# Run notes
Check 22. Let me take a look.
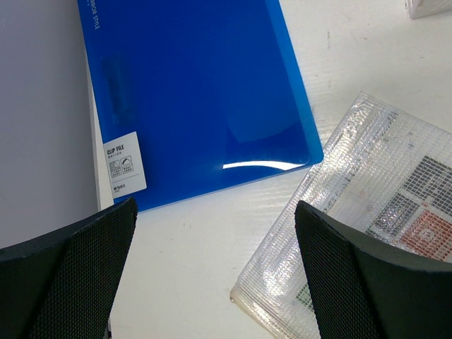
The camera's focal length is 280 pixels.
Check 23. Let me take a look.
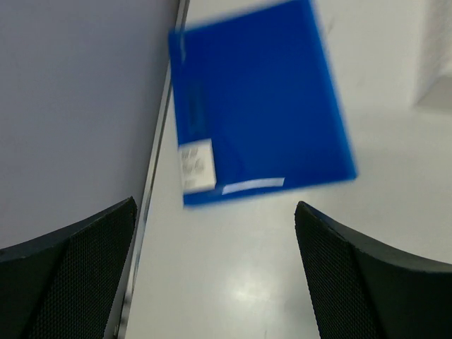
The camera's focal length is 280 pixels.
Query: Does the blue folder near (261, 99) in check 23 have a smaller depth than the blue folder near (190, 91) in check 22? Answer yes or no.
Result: No.
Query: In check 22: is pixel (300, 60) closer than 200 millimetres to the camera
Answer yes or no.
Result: No.
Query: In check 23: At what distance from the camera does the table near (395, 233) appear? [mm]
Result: 338
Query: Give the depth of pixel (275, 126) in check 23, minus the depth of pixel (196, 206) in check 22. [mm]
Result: 91
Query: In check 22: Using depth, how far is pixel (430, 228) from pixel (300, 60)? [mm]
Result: 186
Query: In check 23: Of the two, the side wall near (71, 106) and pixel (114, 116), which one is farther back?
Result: pixel (114, 116)
